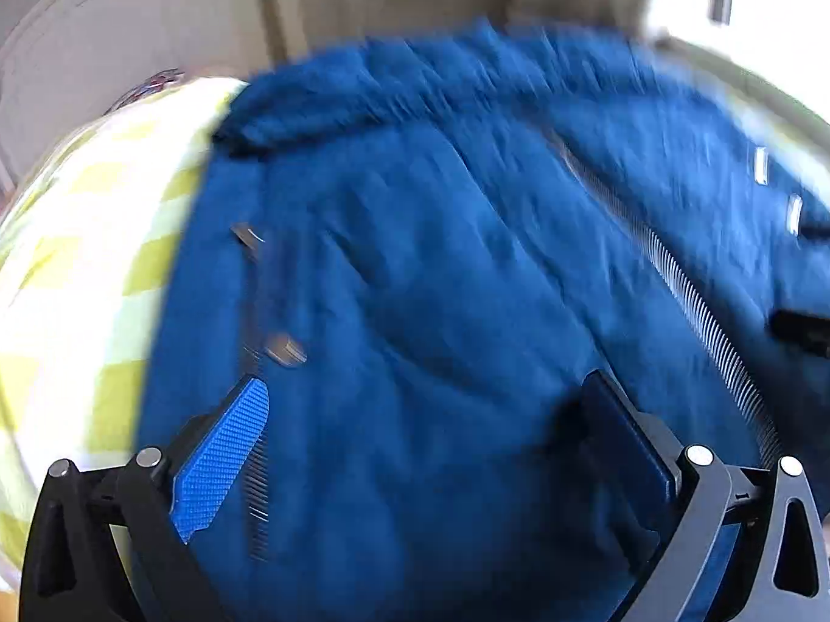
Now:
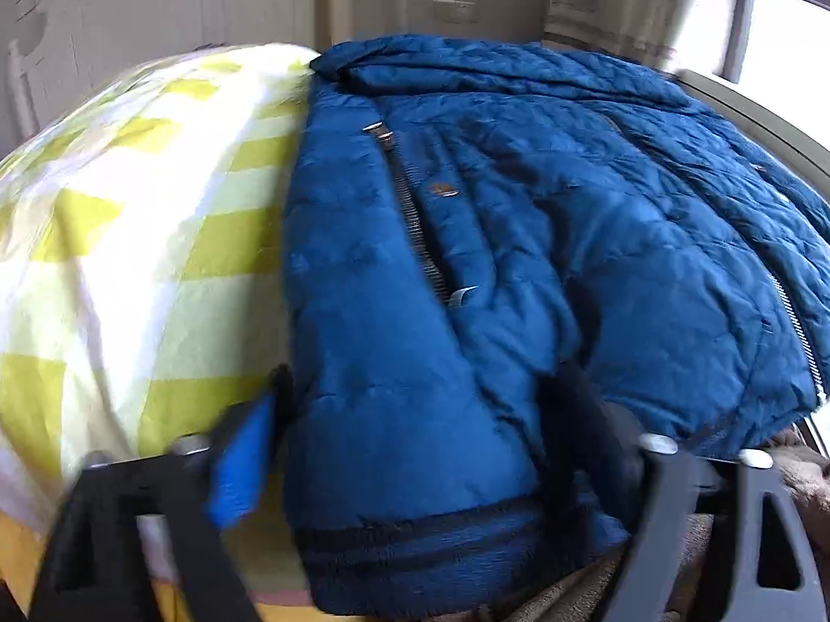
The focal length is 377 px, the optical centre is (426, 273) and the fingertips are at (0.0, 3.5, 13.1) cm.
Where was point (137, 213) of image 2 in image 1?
[51, 370]
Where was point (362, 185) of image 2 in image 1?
[212, 345]
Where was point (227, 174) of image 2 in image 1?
[125, 300]
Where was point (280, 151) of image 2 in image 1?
[167, 264]
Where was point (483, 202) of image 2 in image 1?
[326, 371]
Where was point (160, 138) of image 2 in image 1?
[61, 268]
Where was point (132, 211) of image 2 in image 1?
[47, 370]
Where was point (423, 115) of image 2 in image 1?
[304, 191]
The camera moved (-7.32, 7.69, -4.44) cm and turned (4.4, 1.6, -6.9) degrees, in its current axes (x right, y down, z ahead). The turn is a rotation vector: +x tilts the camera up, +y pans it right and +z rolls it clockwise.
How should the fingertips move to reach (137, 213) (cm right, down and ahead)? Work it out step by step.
Match in image 1: (51, 370)
Lens distortion: too large to triangulate
Estimated depth ≈ 17.1 cm
Right of the camera ≈ -16.9 cm
Down from the camera ≈ -3.5 cm
Offset = (right, down, depth) - fingertips = (-16.9, -3.5, 17.1) - (0.0, 3.5, 13.1) = (-16.9, -7.0, 4.0) cm
Between the fingers? no
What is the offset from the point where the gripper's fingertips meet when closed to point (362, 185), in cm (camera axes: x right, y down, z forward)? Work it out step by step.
Match in image 1: (212, 345)
Lens distortion: too large to triangulate
Estimated depth ≈ 18.0 cm
Right of the camera = (x - centre x) × depth / focal length = (362 - 426) × 18.0 / 377 = -3.1 cm
Down from the camera = (y - centre y) × depth / focal length = (185 - 273) × 18.0 / 377 = -4.2 cm
Offset = (right, down, depth) - fingertips = (-3.1, -4.2, 18.0) - (0.0, 3.5, 13.1) = (-3.1, -7.7, 4.9) cm
Between the fingers? no
